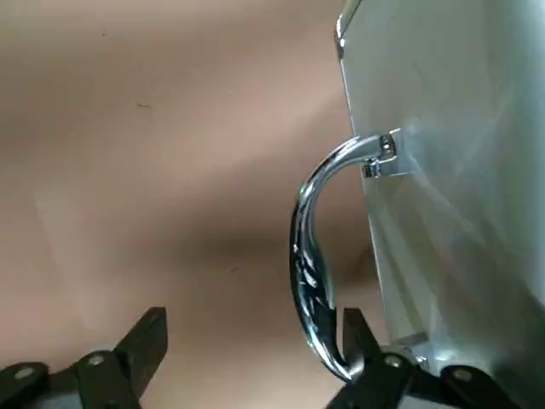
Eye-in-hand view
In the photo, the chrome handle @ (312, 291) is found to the right of the gripper.
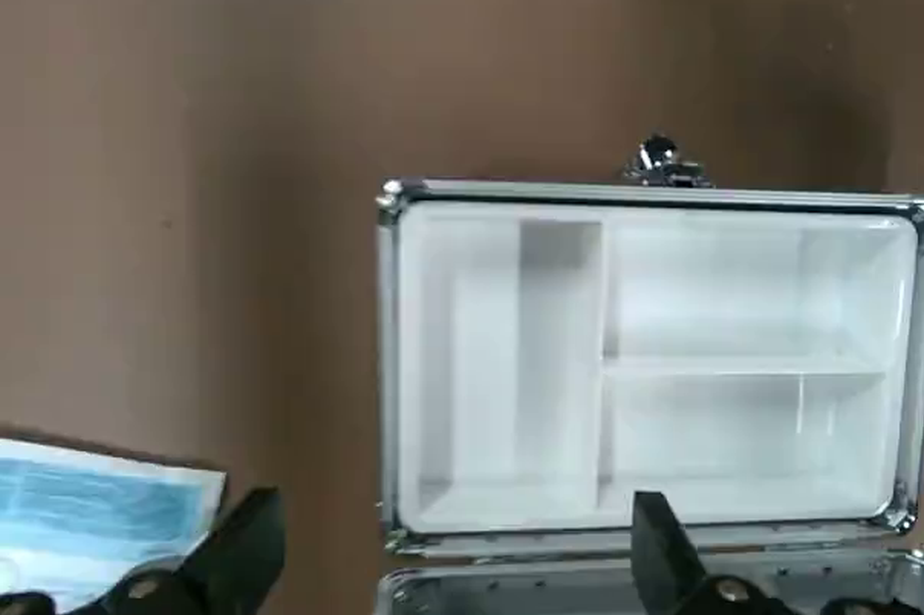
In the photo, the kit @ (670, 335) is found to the right of the gripper.
